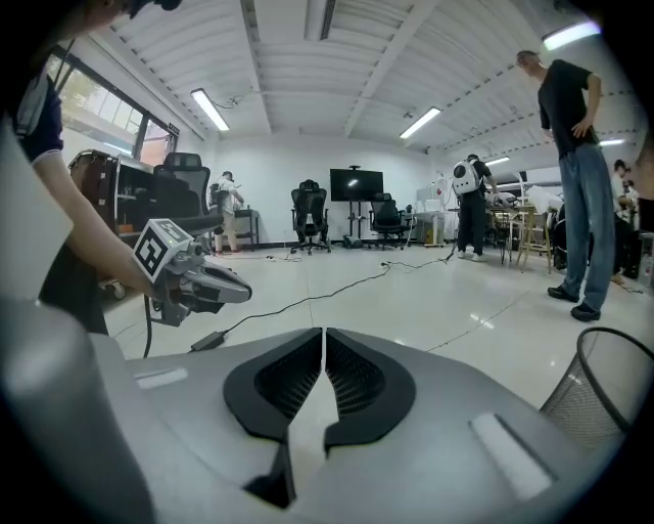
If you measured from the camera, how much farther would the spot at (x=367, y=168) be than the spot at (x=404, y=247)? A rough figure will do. 2 feet
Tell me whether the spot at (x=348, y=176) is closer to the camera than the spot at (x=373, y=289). No
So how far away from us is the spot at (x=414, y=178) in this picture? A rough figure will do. 12 feet
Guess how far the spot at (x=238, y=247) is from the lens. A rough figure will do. 11 feet
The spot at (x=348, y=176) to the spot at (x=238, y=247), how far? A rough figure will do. 10 feet
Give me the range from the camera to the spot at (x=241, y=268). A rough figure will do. 5 feet
